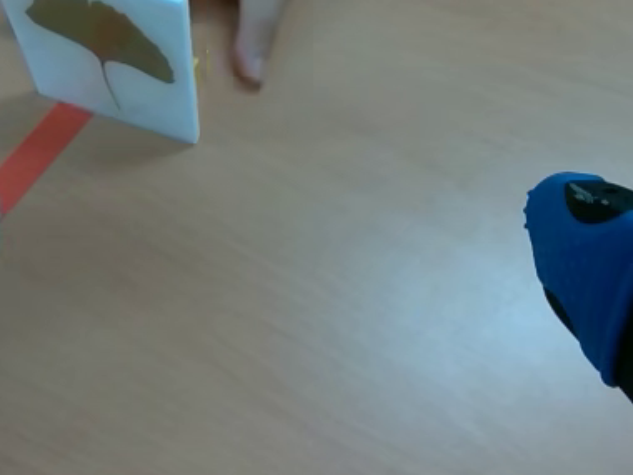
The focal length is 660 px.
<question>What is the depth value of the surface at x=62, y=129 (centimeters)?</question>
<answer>32.8 centimeters</answer>
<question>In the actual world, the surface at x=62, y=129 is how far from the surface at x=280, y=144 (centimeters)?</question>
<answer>11.1 centimeters</answer>
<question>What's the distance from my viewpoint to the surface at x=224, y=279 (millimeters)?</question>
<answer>300 millimeters</answer>
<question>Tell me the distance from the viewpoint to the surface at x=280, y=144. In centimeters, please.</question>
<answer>33.0 centimeters</answer>
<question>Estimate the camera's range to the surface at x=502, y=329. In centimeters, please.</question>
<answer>29.7 centimeters</answer>
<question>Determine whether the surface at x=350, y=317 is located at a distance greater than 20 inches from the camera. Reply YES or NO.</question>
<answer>NO</answer>
